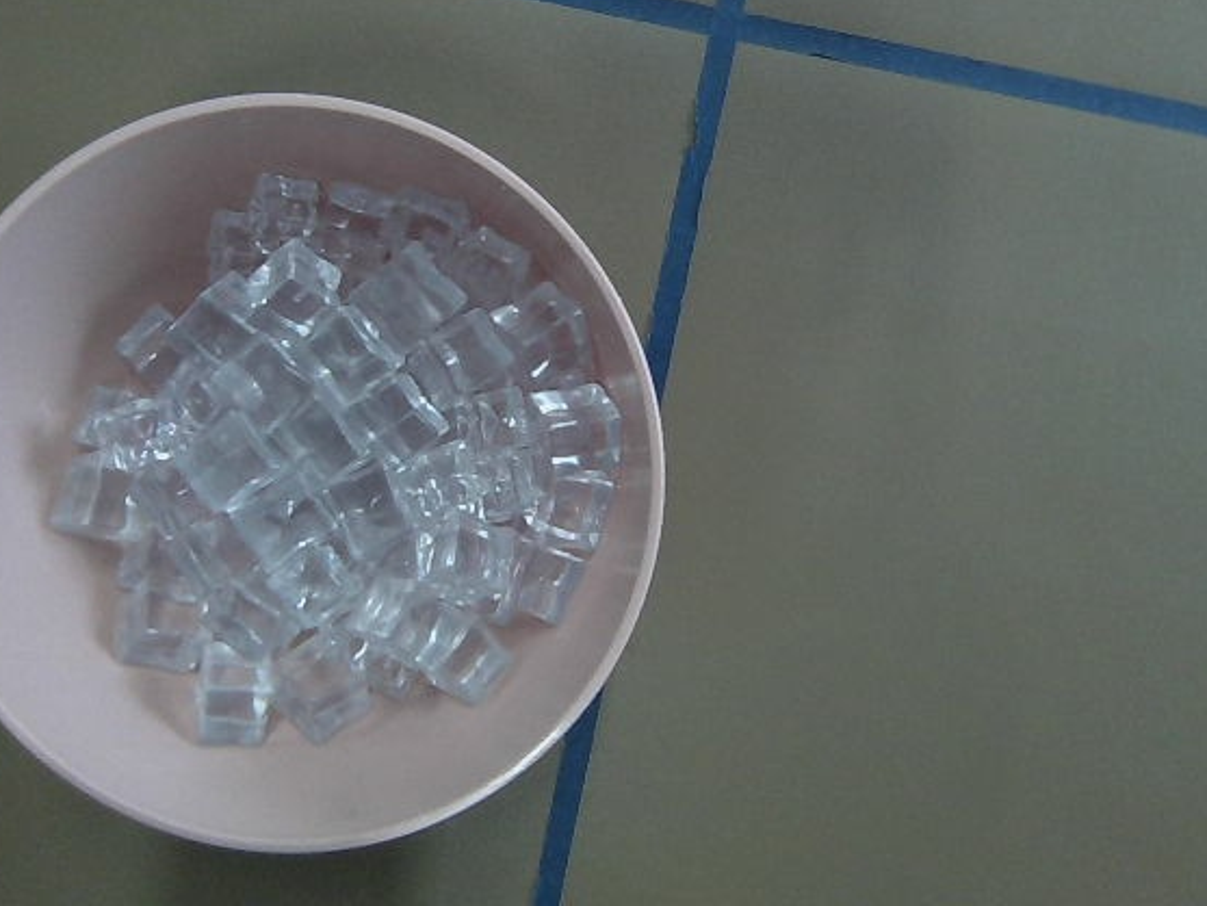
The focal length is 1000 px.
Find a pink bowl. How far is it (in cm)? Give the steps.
Pixel: (102, 239)
Edges: (283, 96), (283, 850)
Size in the image = 850 − 96 = 754 px
Real size ≈ 20.1 cm
Distance from the camera = focal length × real size / size in the image = 1000 × 20.1 / 754 = 26.7 cm
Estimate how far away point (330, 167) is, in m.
0.301
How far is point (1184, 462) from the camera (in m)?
0.360
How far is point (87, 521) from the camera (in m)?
0.313
